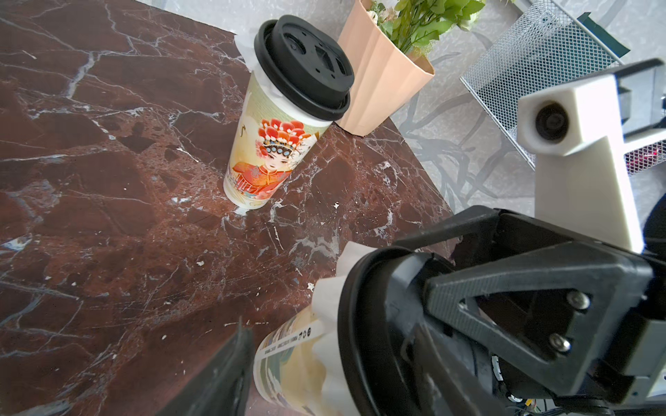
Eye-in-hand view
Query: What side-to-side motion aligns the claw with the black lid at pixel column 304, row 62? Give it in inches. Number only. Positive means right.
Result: -0.8
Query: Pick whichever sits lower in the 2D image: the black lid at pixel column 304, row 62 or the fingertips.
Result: the fingertips
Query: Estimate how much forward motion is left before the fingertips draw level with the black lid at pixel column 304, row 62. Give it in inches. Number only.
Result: 5.2
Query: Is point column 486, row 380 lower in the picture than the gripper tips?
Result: yes
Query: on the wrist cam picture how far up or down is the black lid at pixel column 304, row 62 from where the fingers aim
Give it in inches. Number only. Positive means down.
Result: -3.9
